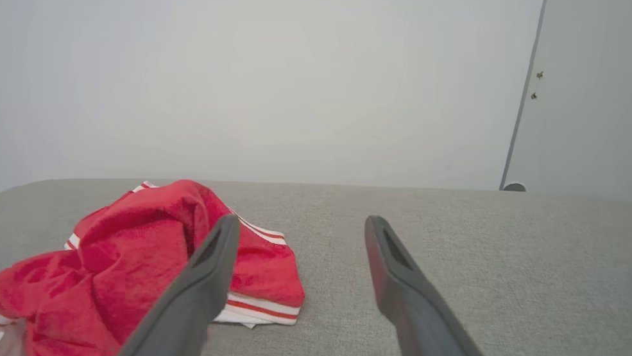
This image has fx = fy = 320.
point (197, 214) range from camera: 224 mm.
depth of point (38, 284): 188 mm.
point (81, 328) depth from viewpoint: 174 mm.
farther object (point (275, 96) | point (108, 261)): Point (275, 96).
